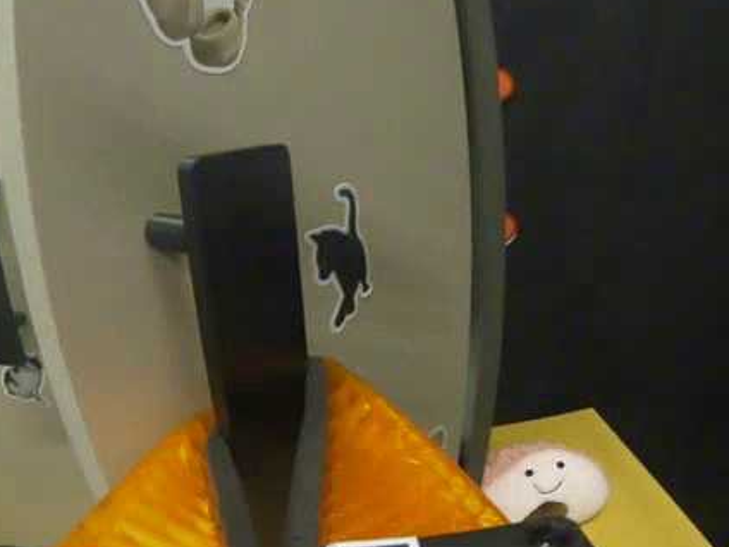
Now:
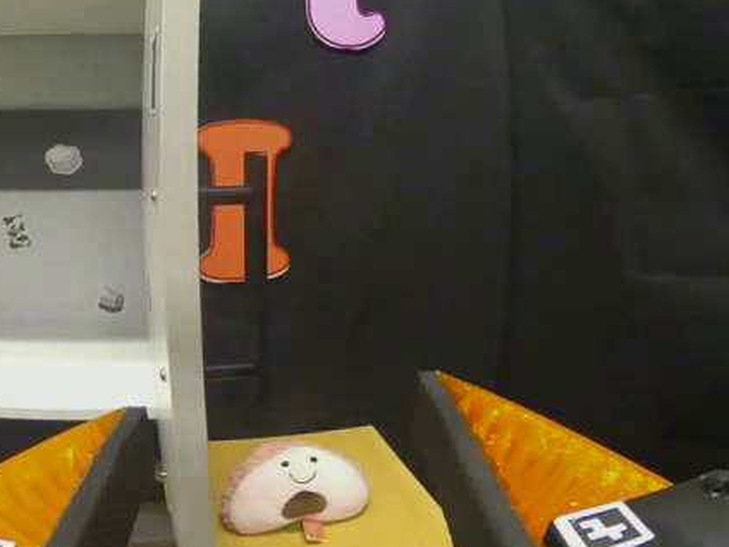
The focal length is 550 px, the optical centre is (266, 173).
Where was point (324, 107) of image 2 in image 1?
[544, 45]
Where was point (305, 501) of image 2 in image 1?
[547, 511]
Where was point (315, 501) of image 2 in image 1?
[557, 510]
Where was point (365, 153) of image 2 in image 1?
[596, 99]
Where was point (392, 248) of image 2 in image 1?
[628, 208]
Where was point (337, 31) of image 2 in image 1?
out of view
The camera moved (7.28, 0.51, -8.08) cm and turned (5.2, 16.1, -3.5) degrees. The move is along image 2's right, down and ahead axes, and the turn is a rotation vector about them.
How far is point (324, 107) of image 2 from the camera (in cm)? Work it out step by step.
Match in image 1: (544, 45)
Lens distortion: too large to triangulate
Depth ≈ 62.6 cm
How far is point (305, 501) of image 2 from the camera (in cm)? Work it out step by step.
Match in image 1: (547, 511)
Lens distortion: too large to triangulate
Depth ≈ 40.1 cm
